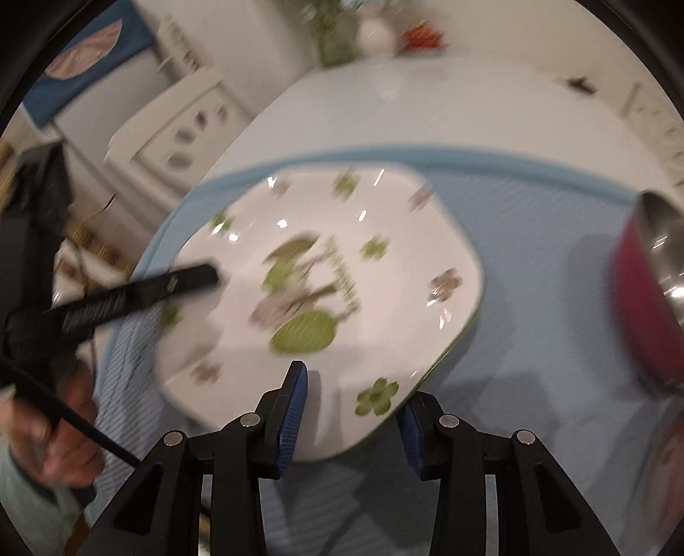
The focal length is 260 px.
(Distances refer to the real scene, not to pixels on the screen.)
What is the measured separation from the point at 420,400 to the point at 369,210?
11.8cm

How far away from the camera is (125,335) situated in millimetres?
213

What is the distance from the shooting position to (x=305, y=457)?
0.346ft

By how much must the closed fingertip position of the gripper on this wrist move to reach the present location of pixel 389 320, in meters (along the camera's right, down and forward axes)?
(0.021, -0.027, 0.002)

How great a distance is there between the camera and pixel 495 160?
17.1 centimetres

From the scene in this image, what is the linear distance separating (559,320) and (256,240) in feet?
0.68

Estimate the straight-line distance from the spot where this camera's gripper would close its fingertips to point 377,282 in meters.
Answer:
0.05

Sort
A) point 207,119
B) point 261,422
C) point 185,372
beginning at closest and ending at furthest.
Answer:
1. point 261,422
2. point 185,372
3. point 207,119

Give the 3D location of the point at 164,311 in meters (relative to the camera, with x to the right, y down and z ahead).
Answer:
(-0.125, 0.006, 0.153)

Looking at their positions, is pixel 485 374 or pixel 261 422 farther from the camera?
pixel 485 374

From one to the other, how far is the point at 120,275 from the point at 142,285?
1.17 m

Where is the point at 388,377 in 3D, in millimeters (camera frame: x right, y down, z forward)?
(20, 33, 113)

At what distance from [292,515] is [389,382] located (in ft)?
0.31

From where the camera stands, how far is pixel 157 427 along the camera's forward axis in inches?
6.07

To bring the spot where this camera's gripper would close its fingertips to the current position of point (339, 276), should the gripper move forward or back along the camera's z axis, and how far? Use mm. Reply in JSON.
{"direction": "forward", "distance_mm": 26}

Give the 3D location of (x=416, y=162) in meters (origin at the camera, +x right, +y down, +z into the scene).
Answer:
(0.060, -0.116, 0.191)

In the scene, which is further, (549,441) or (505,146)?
(505,146)

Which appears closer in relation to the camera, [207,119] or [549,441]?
[549,441]

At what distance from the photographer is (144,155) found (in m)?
0.30

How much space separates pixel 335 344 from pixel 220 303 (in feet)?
0.29

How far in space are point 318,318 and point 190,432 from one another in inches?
4.86

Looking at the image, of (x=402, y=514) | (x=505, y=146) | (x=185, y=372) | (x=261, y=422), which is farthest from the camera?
(x=505, y=146)

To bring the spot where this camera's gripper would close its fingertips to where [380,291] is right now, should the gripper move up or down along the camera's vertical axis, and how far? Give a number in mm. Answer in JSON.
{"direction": "up", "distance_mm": 43}

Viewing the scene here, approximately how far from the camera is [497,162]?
0.17 meters

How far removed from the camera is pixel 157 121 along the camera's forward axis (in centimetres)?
30.0

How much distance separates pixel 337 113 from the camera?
0.30 meters

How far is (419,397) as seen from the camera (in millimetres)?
93
